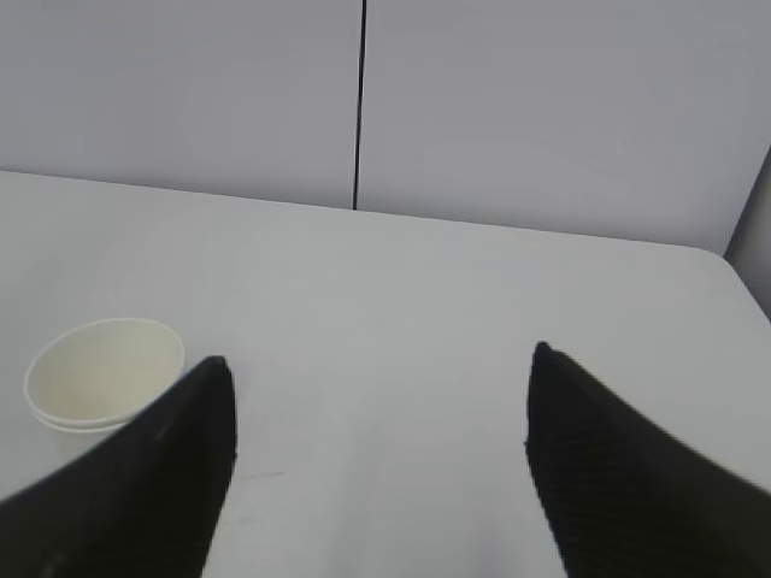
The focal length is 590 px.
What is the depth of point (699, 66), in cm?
53.5
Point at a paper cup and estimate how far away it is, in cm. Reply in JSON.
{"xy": [103, 372], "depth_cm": 32.1}
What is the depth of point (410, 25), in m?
0.53
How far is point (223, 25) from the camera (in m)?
0.54
